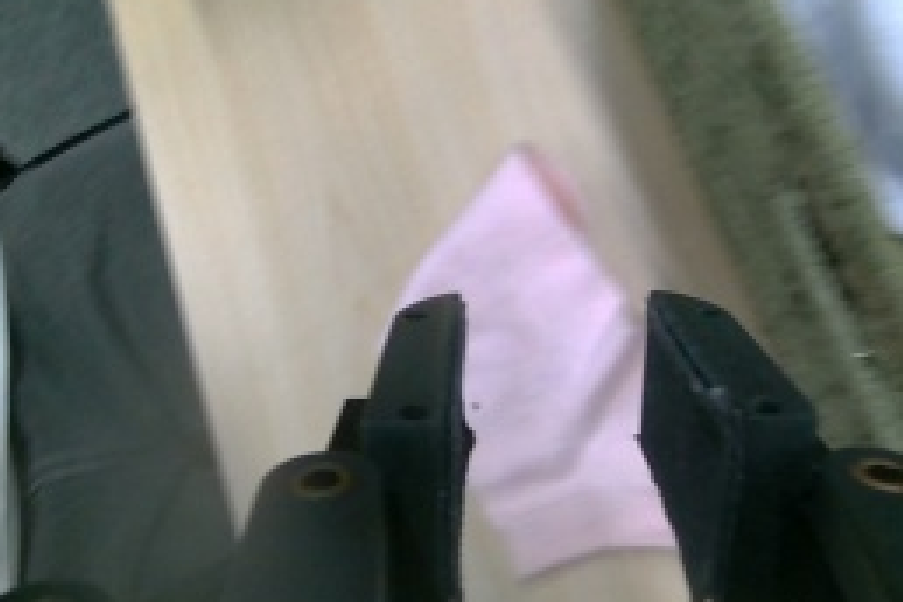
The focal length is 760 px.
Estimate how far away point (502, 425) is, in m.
0.258
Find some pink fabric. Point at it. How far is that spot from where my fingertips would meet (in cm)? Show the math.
Where the fingertips would meet: pixel (548, 369), depth ≈ 11.2 cm
Pink fabric: pixel (554, 355), depth ≈ 25.7 cm
Ahead = object depth - fingertip depth = 25.7 - 11.2 = 14.5 cm
Right of the fingertips ≈ 1.4 cm
Down from the fingertips ≈ 0.6 cm
Distance = √(ahead² + right² + down²) = √(14.5² + 1.4² + 0.6²) = 14.6 cm
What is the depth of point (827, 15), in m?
0.217
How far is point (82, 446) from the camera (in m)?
0.379
